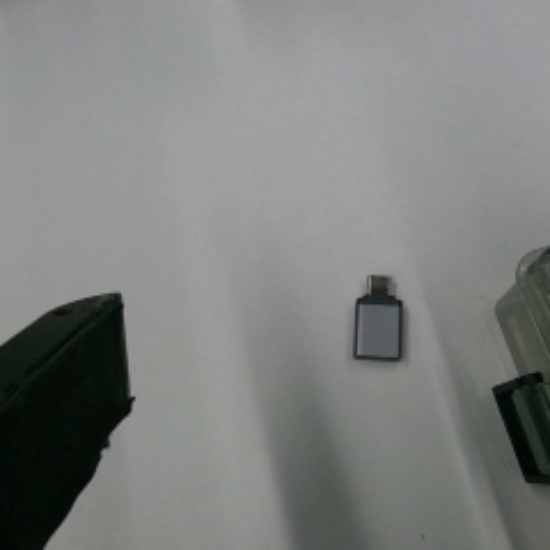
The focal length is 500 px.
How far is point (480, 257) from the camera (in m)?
0.163
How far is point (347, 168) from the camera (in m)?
0.177
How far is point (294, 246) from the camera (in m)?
0.169
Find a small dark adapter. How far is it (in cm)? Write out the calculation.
Pixel: (379, 326)
Edges: (378, 276), (378, 358)
Apparent size = 358 - 276 = 82 px
Actual size ≈ 2.6 cm
Distance = focal length · actual size / apparent size = 500 · 2.6 / 82 = 15.9 cm
